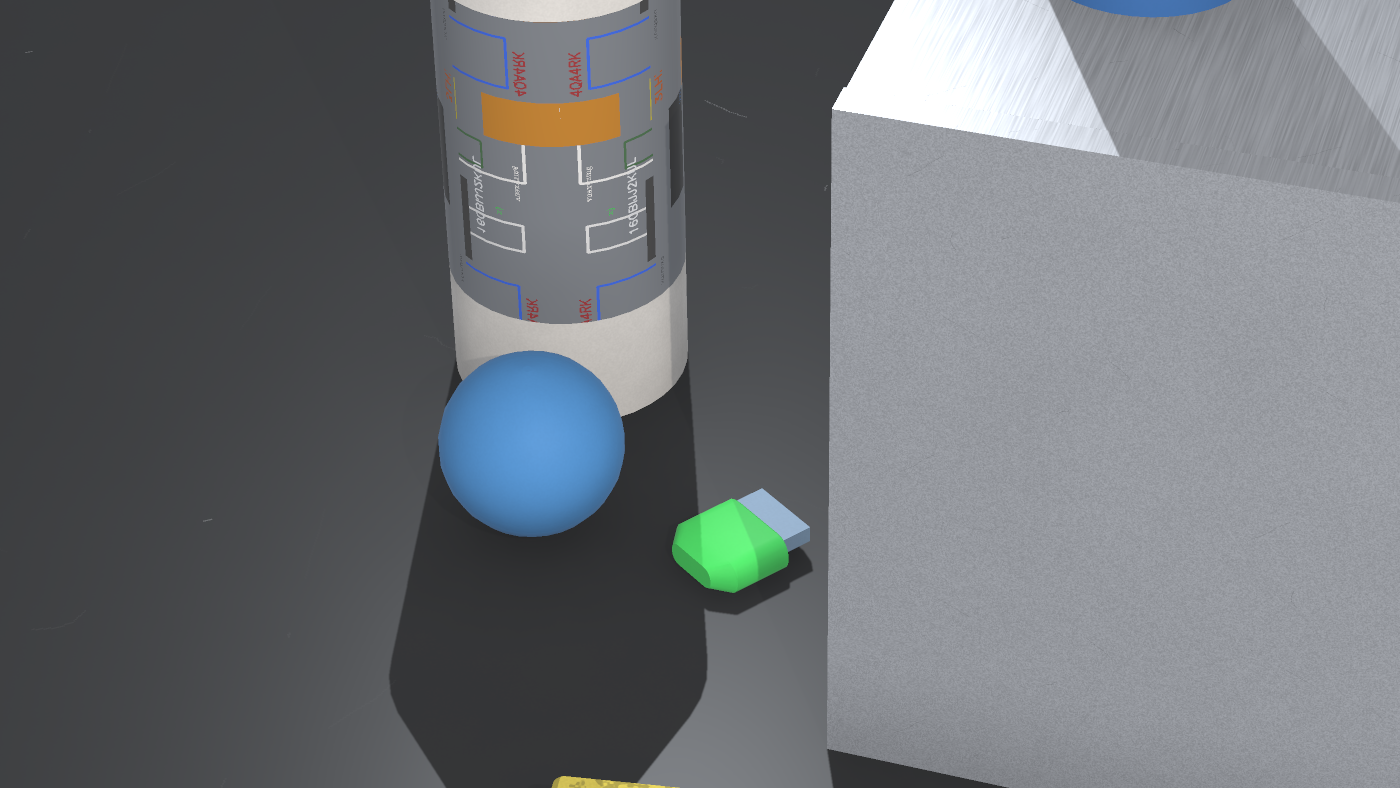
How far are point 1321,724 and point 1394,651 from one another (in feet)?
0.113

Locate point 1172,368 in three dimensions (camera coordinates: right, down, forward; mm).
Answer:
(119, -6, 897)

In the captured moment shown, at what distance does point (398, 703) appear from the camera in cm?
103.3

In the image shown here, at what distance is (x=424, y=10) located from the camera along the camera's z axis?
1.339m

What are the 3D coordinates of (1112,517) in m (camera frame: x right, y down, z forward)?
(0.108, 0.032, 0.931)

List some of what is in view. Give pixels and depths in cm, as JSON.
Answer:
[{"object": "plug", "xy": [738, 541], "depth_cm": 107.0}]

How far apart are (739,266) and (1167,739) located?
11.56 inches

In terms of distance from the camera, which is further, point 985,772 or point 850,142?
point 985,772

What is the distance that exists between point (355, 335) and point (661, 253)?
12.2cm

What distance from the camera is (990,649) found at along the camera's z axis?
0.972 m

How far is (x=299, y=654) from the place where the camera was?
1.051 m

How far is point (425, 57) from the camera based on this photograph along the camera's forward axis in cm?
131.3

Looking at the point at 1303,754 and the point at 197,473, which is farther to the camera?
the point at 197,473

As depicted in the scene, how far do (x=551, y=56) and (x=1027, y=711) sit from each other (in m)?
0.241

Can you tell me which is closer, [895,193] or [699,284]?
[895,193]

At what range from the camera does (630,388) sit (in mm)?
1134

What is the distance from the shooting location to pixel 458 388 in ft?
3.531

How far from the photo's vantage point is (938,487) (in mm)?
944
